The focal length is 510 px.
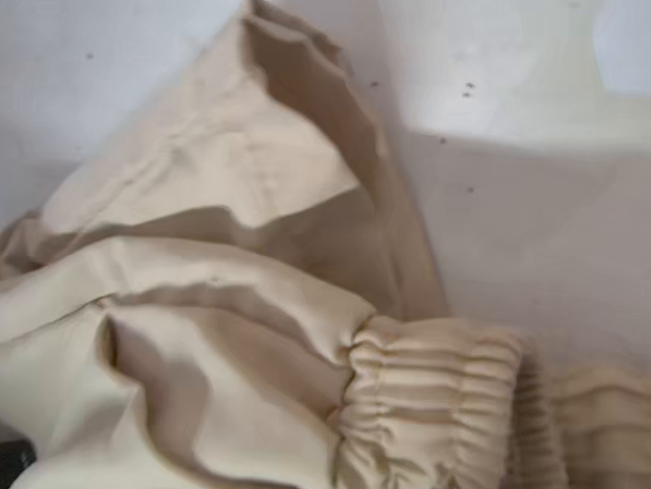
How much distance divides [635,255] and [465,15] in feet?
0.237

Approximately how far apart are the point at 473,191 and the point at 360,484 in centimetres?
7.1

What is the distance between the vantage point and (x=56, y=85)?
26.9 cm

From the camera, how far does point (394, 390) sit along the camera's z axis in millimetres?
112

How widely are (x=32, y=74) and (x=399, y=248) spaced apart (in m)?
0.222

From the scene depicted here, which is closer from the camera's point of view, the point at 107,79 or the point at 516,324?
the point at 516,324

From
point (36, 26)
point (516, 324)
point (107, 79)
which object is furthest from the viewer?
point (36, 26)

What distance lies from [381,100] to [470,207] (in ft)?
0.133

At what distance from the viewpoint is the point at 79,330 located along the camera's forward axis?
202 mm

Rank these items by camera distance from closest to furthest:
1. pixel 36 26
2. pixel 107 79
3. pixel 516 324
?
pixel 516 324
pixel 107 79
pixel 36 26

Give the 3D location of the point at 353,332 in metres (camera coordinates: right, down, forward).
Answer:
(0.008, 0.020, 0.129)

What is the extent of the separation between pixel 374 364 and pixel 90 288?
0.390 ft

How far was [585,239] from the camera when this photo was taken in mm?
110

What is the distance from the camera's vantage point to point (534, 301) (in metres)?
0.120

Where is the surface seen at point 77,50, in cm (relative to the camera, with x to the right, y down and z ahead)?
(-10.2, -8.0, 25.5)

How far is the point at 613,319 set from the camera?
0.107 meters

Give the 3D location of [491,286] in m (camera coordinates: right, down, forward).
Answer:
(0.044, 0.011, 0.127)

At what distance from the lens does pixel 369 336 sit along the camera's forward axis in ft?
0.403

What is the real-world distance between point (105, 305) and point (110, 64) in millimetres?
101

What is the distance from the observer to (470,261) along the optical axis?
13.1 cm

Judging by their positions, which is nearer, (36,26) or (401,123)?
(401,123)

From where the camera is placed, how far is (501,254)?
12.5 cm
